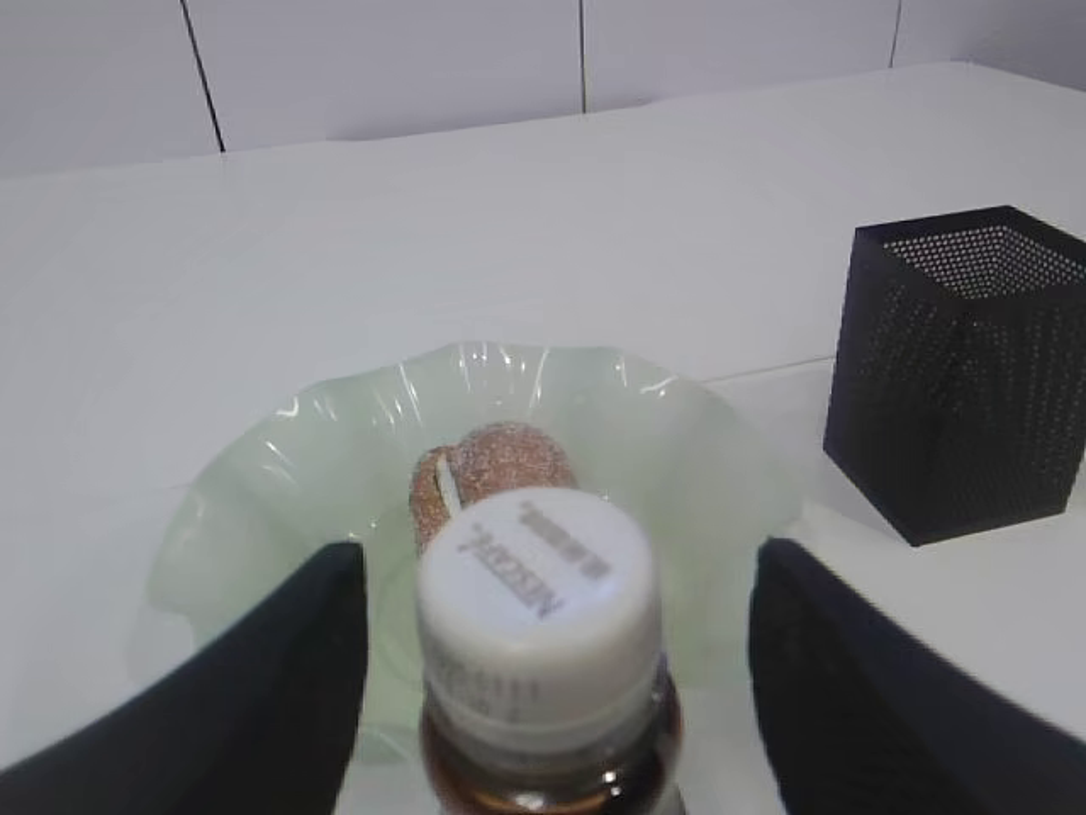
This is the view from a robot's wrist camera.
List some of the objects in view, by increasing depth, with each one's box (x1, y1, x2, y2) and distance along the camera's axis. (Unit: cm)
brown round food item: [409, 447, 453, 554]; 28.5 cm
brown round food item: [450, 423, 577, 506]; 28.9 cm
black mesh pen holder: [825, 207, 1086, 545]; 30.2 cm
pale green glass bowl: [149, 343, 799, 762]; 35.0 cm

